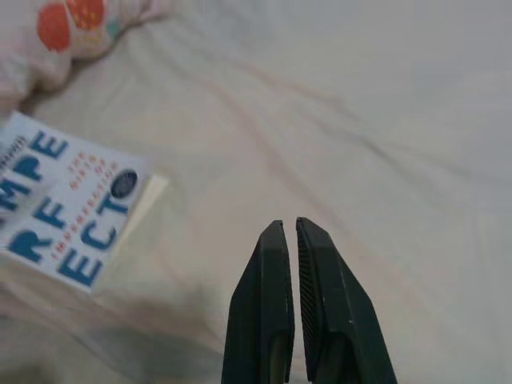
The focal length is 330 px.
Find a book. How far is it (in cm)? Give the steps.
Location: (72, 191)
Endpoints: (32, 268), (80, 139)
Size in the image = sqrt((80 - 32)^2 + (268 - 139)^2) = 138 px
Real size ≈ 14.8 cm
Distance = focal length * real size / size in the image = 330 * 14.8 / 138 = 35.4 cm
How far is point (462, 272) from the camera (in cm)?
32.7
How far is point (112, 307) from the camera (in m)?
0.308
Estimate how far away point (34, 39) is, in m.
0.386
